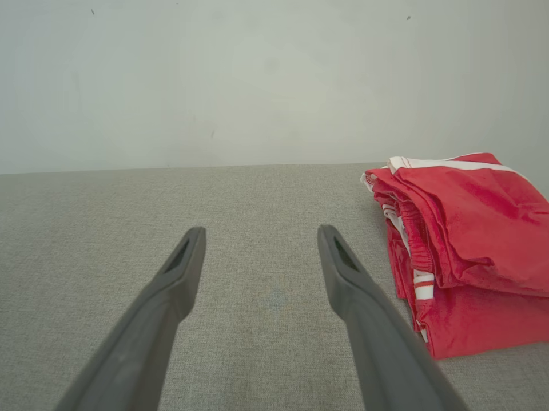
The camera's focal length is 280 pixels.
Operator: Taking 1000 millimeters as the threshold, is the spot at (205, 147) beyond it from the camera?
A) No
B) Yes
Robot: A
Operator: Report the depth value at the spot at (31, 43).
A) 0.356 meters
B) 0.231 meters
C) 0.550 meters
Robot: C
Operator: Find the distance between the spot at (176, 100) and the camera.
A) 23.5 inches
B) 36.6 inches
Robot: A
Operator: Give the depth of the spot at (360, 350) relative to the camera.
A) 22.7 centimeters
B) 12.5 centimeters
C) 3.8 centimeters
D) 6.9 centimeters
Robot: D
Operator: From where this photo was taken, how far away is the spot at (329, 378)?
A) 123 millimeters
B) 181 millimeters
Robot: B
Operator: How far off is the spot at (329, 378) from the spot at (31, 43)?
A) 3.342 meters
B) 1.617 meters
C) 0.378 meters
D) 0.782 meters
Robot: D
